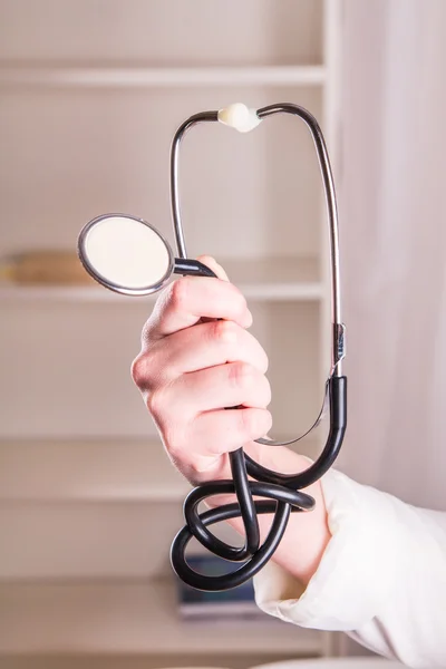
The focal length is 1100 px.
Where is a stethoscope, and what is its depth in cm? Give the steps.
Pixel: (148, 273)
Edges: (185, 123), (259, 568)
Apparent span = sqrt((259 - 185)^2 + (568 - 123)^2) = 451 px
Physical span ≈ 22.5 cm
Distance = focal length * physical span / apparent span = 1100 * 22.5 / 451 = 54.9 cm
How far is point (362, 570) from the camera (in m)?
0.665
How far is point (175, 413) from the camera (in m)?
0.564
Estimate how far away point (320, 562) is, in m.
0.661
